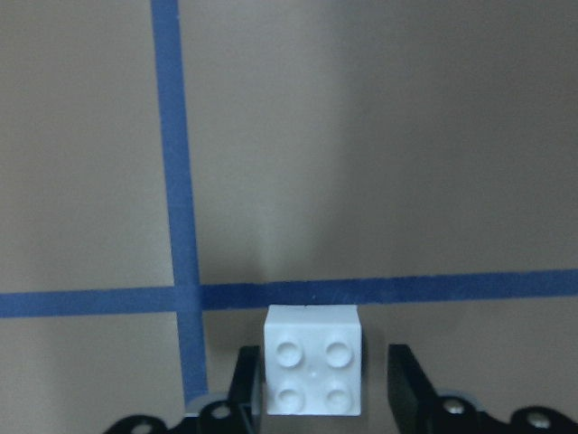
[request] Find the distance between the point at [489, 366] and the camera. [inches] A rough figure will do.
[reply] 6 in
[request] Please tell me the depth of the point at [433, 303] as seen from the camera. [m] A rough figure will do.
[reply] 0.16 m
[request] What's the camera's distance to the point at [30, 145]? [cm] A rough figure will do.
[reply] 16 cm
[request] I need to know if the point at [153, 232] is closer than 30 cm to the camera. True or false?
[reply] true
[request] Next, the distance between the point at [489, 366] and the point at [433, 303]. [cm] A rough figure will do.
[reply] 3 cm
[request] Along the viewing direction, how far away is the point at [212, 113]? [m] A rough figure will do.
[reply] 0.15 m
